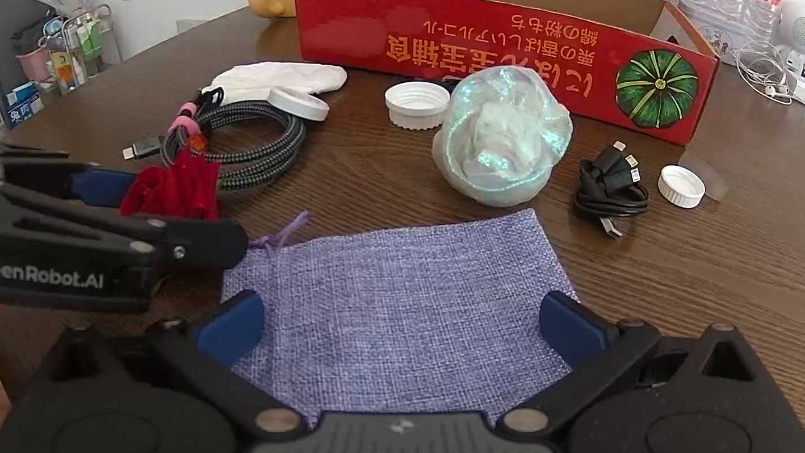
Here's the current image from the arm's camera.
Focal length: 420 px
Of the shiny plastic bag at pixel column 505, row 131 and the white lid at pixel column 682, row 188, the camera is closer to the shiny plastic bag.
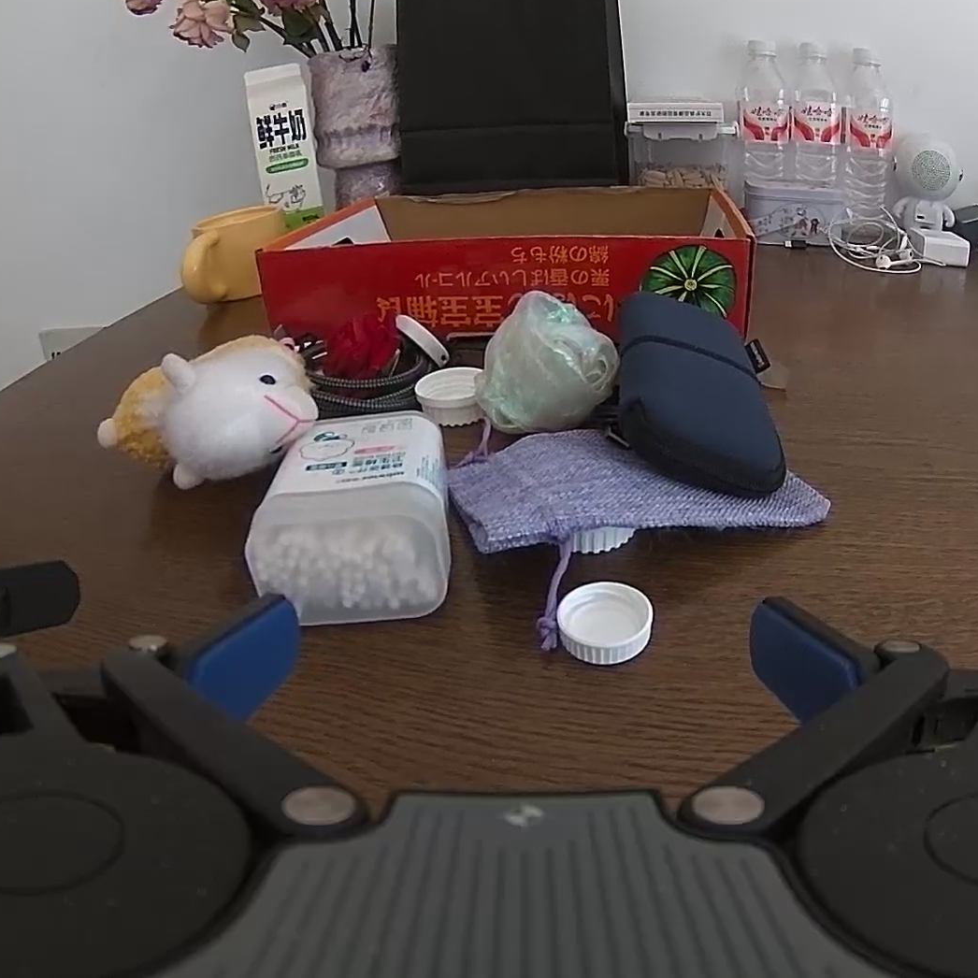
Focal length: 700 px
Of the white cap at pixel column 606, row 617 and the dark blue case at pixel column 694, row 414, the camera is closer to the white cap.
